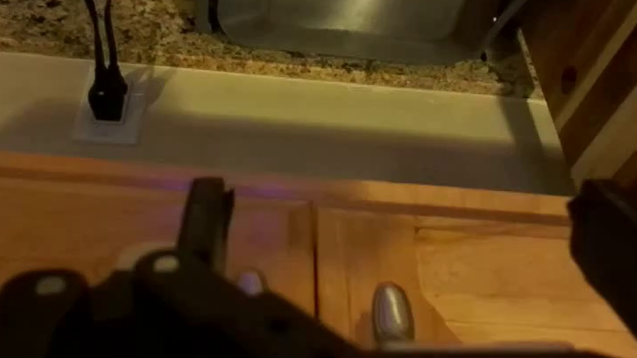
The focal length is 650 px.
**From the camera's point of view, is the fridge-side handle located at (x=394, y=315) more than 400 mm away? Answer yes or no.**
no

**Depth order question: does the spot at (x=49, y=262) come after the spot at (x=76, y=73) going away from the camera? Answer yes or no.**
no

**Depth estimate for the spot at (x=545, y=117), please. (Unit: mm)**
796

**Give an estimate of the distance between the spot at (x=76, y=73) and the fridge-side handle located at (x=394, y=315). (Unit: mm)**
591

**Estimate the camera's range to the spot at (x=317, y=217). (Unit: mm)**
273

